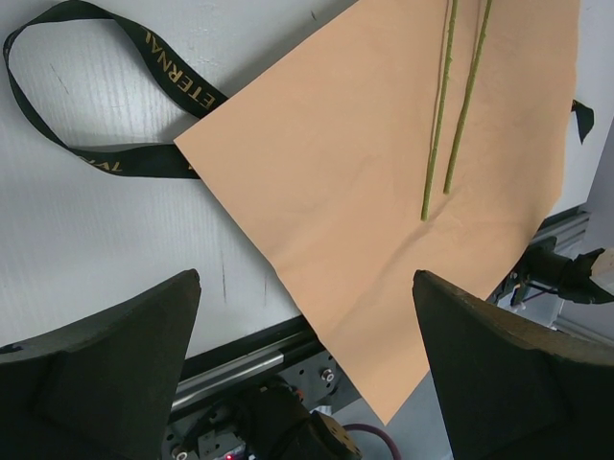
Quick check: fingertips to the paper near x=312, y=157, along the approach axis, how far? Tell me briefly.
Answer:
17.0 centimetres along the approach axis.
Is the black ribbon near x=160, y=160 positioned less than 8 centimetres from the arm's fingertips? Write 1 for yes and 0 for no.
Answer:
0
